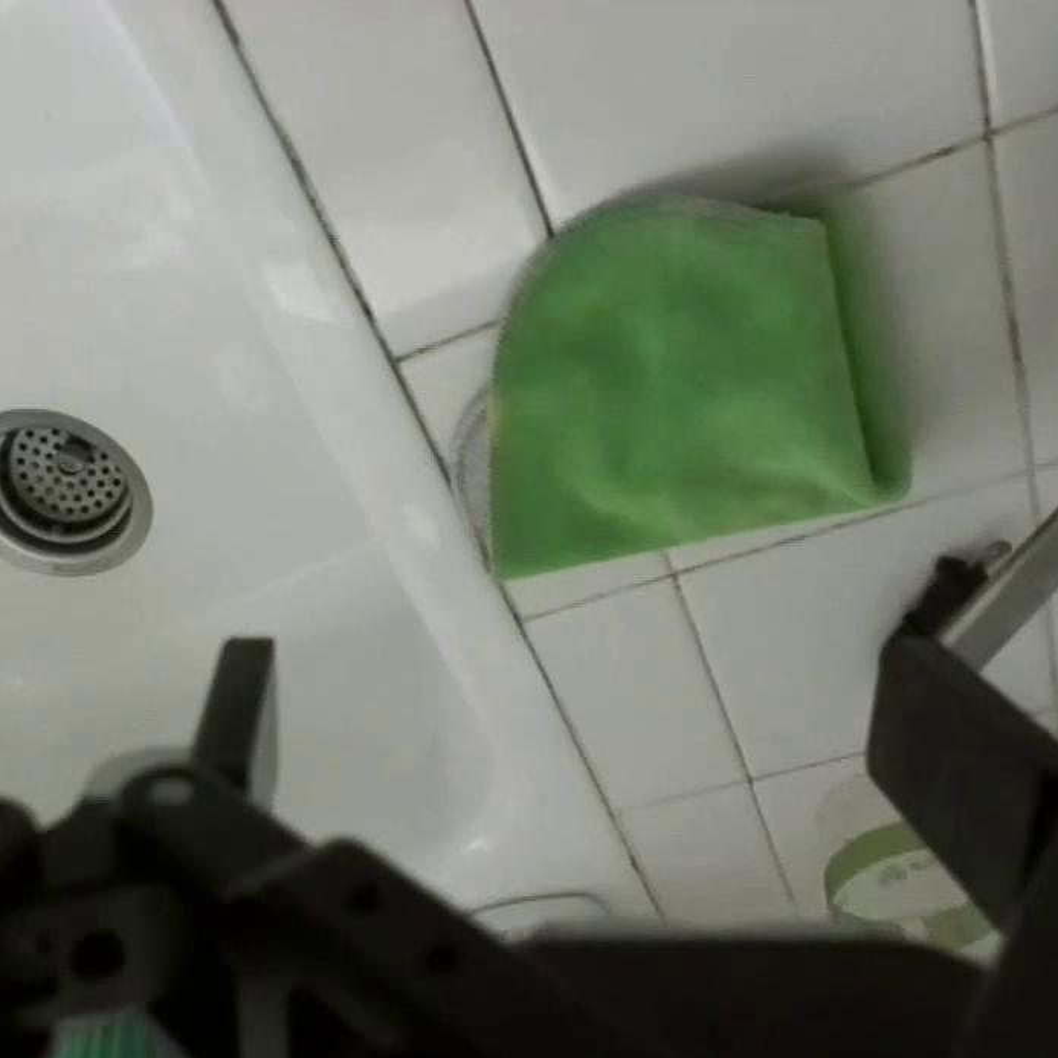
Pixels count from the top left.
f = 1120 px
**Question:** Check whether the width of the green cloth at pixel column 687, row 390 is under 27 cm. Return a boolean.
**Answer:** true

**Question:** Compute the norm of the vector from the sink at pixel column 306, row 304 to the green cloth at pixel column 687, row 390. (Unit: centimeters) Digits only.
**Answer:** 11.1

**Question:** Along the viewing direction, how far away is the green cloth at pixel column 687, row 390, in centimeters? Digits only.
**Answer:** 31.3

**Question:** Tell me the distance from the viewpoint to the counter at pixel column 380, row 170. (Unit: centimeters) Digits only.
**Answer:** 30.2

